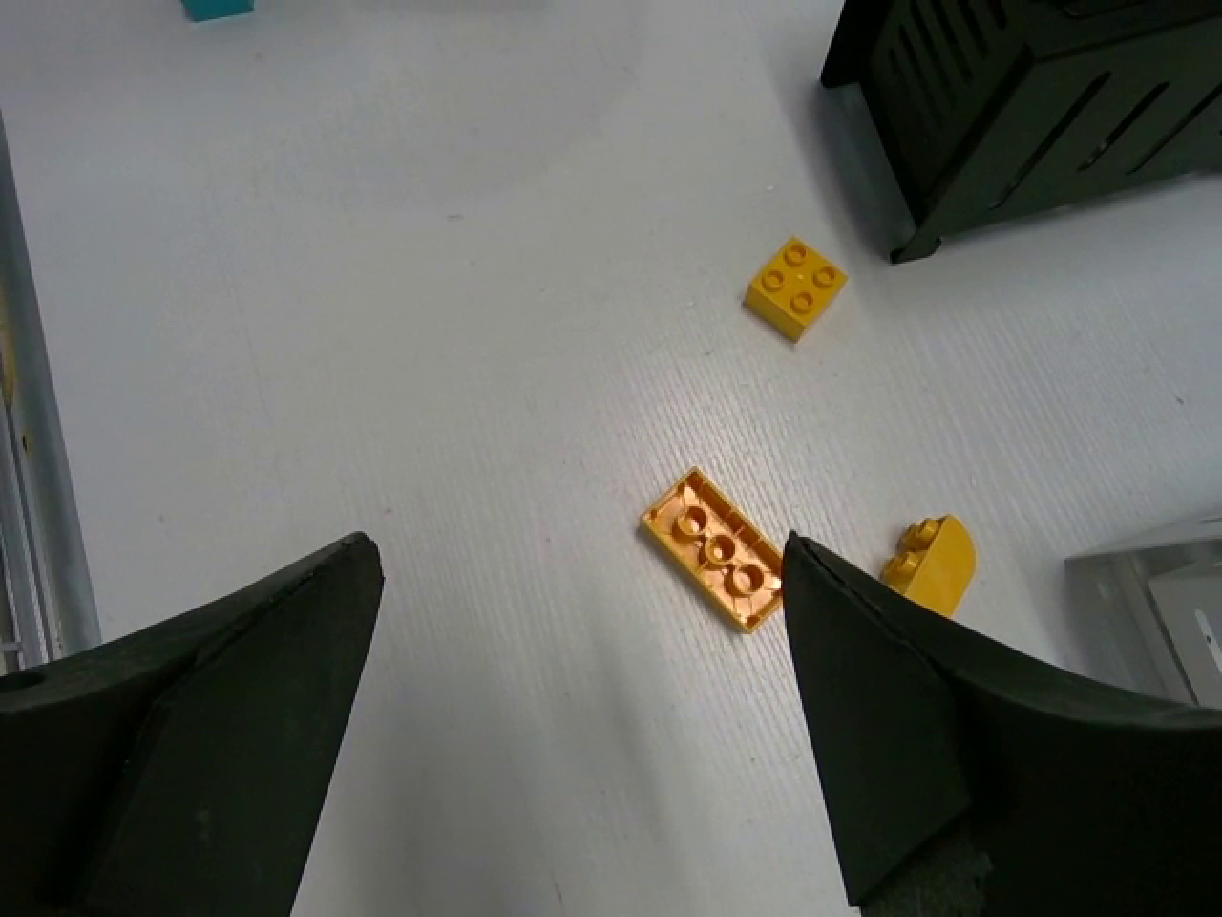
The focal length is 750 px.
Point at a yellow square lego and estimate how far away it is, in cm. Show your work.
Position in the image: (799, 281)
Edges: (767, 322), (818, 257)
Span in pixels = √((818 - 767)² + (322 - 257)²) = 83 px
True span ≈ 3.5 cm
Depth = focal length × true span / span in pixels = 750 × 3.5 / 83 = 31.6 cm
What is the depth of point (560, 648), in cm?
31.5
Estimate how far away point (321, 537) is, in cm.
32.8
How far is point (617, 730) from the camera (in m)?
0.31
